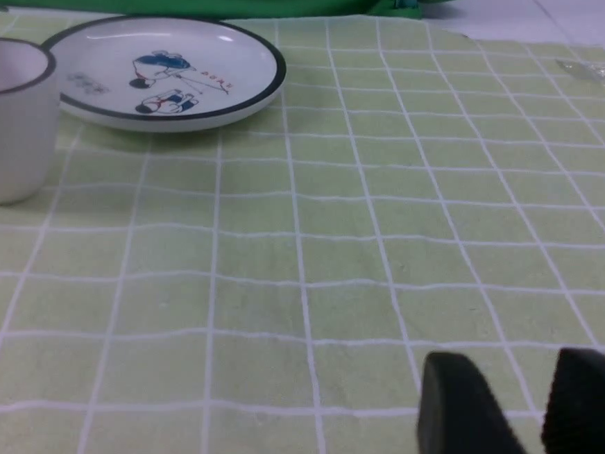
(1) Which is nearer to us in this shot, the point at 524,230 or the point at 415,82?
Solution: point at 524,230
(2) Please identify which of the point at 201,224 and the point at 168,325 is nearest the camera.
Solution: point at 168,325
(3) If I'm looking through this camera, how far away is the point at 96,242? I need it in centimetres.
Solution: 35.6
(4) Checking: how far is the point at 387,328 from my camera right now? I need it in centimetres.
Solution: 32.0
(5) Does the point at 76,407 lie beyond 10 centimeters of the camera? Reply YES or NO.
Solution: YES
